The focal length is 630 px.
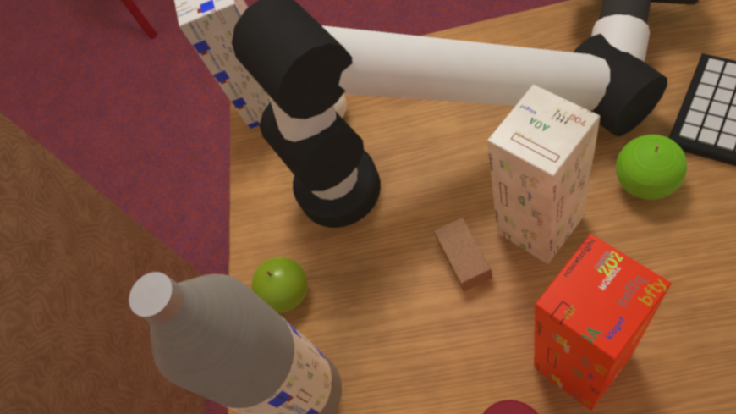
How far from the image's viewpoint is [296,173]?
0.645 meters

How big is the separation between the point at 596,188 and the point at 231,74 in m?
0.446

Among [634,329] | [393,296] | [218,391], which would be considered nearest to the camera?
[634,329]

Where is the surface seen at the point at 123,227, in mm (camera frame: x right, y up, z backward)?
(-466, -39, -1203)

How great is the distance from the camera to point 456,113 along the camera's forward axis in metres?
0.791

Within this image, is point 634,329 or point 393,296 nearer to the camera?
point 634,329

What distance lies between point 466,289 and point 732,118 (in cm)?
34.4

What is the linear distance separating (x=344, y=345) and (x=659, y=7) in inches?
22.54

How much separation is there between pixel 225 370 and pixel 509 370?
1.022ft

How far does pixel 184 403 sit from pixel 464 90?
0.981 metres

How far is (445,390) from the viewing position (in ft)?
2.100

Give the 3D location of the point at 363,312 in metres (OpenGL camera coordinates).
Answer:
(-0.005, -0.117, -0.698)

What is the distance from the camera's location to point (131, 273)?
3.930 feet

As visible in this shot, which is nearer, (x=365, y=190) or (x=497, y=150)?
(x=497, y=150)

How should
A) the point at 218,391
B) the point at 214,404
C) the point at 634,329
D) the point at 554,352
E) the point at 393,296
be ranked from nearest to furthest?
the point at 634,329 → the point at 218,391 → the point at 554,352 → the point at 393,296 → the point at 214,404

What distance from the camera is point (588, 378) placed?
1.695ft

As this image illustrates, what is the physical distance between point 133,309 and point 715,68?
669 mm

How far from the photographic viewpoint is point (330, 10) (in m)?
1.856

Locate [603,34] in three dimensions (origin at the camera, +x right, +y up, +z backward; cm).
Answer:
(25.9, 19.0, -69.4)

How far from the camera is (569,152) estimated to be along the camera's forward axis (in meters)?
0.516

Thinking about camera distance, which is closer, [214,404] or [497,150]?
[497,150]

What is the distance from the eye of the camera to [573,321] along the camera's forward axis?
0.447 meters

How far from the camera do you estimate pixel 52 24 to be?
2.120 m
